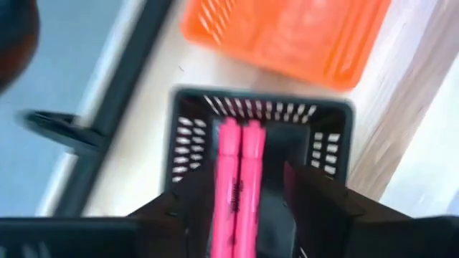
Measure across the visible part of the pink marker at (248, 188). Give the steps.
Real size ≈ 1.4 cm
Edges: (241, 188), (259, 190)
Apparent size = √((259 − 241)² + (190 − 188)²) = 18 px
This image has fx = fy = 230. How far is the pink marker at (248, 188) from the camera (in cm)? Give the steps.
Distance from the camera = focal length × real size ÷ apparent size = 230 × 1.4 ÷ 18 = 17.9 cm
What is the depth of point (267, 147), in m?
0.19
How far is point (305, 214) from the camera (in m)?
0.08
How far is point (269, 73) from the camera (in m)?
0.19
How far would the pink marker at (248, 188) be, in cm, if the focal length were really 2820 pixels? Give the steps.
Distance from the camera = focal length × real size ÷ apparent size = 2820 × 1.4 ÷ 18 = 219.3 cm
